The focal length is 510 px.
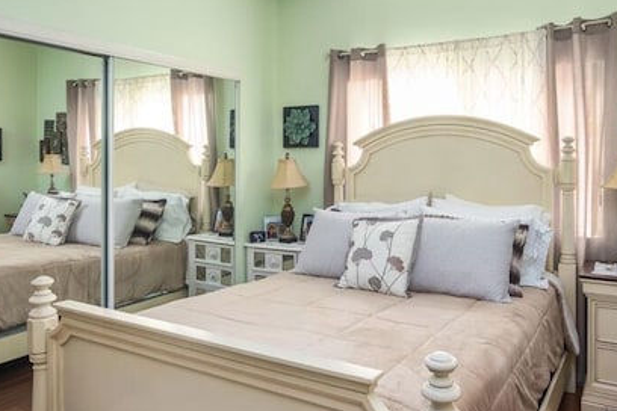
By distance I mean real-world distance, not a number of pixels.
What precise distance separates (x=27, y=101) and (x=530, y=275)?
106 inches

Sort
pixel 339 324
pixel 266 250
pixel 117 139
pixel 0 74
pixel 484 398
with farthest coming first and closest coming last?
pixel 266 250 > pixel 117 139 > pixel 0 74 > pixel 339 324 > pixel 484 398

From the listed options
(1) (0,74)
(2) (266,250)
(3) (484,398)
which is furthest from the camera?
(2) (266,250)

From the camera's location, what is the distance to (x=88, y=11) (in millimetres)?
2762

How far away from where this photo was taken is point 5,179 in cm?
259

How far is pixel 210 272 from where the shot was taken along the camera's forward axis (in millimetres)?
3610

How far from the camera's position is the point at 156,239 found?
3283 mm

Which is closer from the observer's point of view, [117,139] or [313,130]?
[117,139]

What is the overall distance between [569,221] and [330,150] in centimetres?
169

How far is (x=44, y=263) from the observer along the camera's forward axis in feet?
8.96

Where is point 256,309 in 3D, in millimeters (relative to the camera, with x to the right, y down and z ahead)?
(-220, 445, 2257)

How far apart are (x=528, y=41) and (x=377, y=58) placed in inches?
39.6

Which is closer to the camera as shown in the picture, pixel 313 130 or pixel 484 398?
pixel 484 398

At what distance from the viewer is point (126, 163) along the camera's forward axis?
3.05 m

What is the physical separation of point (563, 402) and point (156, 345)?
7.68 feet

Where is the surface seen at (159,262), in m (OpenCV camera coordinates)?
(-0.92, 0.35, 3.30)

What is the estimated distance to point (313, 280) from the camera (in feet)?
9.15

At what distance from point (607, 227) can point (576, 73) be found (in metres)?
0.89

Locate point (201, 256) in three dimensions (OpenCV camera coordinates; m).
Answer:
(-0.71, 0.34, 3.54)

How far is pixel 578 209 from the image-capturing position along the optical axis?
288 cm

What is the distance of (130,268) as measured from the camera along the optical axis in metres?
3.14

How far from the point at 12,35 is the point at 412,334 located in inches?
88.3

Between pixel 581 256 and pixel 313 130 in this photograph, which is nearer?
pixel 581 256
